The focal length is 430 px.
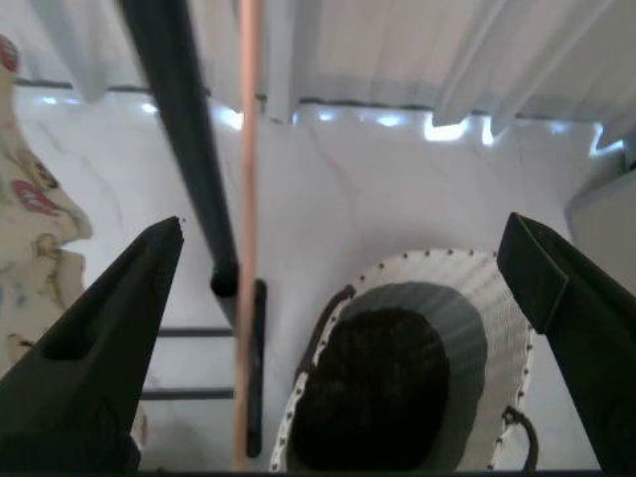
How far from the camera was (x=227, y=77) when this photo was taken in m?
1.178

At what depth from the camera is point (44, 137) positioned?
118.1 cm

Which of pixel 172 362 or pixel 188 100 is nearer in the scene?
pixel 188 100

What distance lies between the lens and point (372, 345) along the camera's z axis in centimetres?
103.7

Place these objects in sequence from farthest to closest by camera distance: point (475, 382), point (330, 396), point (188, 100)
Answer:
point (330, 396) > point (475, 382) > point (188, 100)

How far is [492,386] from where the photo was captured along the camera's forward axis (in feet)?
2.386

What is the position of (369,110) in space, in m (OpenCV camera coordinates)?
(0.158, -0.395, 1.324)

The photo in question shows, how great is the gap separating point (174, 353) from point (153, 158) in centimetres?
54.5

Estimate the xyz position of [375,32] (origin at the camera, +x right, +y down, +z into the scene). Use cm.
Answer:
(14.7, -52.6, 109.0)

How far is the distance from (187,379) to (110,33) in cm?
90.7

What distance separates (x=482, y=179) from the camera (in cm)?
130.0

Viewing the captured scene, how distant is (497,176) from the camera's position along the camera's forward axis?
4.286 ft

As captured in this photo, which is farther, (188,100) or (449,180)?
(449,180)

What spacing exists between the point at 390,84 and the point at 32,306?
3.770ft

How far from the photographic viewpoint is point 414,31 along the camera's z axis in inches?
42.86

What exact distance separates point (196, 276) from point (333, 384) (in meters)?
0.437

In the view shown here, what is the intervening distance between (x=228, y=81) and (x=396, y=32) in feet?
1.541

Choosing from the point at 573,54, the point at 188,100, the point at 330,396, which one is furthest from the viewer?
the point at 573,54

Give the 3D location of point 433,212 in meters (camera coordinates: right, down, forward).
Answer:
(0.336, -0.075, 1.247)

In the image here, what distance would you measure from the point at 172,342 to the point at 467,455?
0.693 m

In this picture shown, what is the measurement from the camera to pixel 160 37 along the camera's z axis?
0.128 meters

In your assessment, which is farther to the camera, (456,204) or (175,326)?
(456,204)

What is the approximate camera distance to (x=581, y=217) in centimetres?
123.7
